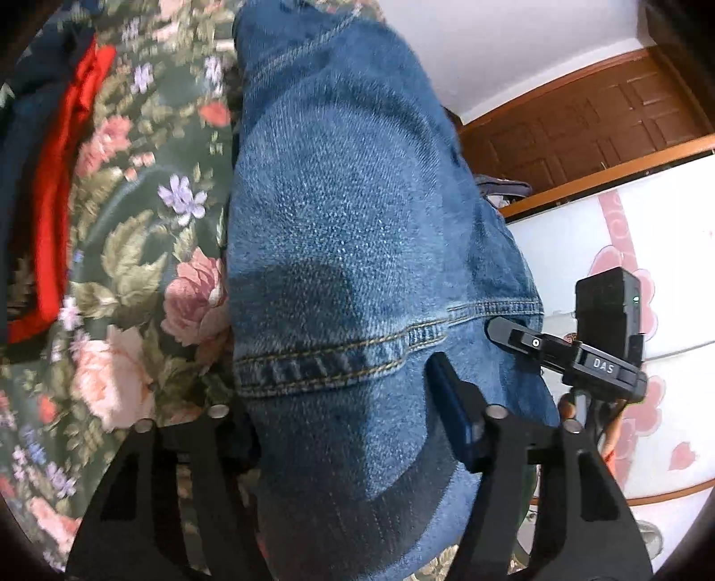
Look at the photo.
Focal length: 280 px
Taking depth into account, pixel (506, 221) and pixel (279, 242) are 125.6 cm apart.
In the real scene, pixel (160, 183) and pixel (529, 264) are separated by 127.3 cm, point to point.
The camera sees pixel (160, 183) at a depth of 10.5 cm.
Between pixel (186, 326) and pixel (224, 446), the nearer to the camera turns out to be pixel (224, 446).
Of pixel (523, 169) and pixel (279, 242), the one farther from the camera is pixel (523, 169).
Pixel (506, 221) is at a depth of 109.0 cm.
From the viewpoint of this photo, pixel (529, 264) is 104.5 cm away.
